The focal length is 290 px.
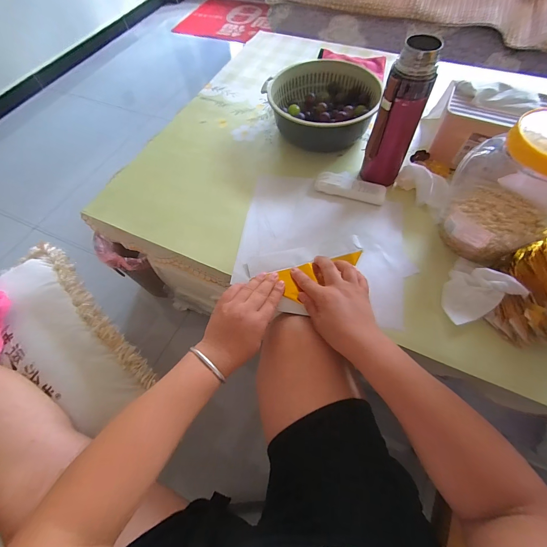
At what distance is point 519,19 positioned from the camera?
97.2 cm

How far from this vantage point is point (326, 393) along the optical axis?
15.18 inches

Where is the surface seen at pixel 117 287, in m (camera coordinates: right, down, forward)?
(-0.709, 0.062, 1.305)

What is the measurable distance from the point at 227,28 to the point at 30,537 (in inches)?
104.66

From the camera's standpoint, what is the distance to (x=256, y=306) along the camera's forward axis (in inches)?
15.77

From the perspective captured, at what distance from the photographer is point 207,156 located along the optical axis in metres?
0.598

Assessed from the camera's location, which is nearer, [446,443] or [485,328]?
[446,443]

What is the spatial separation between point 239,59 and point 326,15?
0.616 meters

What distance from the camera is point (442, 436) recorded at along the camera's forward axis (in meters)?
0.294

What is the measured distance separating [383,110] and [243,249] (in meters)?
0.300

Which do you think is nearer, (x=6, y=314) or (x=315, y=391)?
(x=315, y=391)

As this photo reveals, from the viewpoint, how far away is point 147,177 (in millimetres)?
585

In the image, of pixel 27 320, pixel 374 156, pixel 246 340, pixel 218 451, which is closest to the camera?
pixel 246 340

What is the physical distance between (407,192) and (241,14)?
246.6 cm

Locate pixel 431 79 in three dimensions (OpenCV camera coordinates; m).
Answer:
(0.216, -0.266, 0.393)

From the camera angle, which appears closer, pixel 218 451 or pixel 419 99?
pixel 419 99

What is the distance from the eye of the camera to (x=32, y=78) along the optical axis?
6.007 feet

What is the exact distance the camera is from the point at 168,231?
1.729ft

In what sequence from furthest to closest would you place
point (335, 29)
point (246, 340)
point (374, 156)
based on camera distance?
point (335, 29)
point (374, 156)
point (246, 340)

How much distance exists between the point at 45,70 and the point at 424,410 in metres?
2.699

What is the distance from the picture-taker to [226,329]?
384 millimetres

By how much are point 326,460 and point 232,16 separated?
9.241 feet

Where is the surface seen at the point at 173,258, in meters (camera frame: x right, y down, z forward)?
(-0.181, -0.027, 0.520)
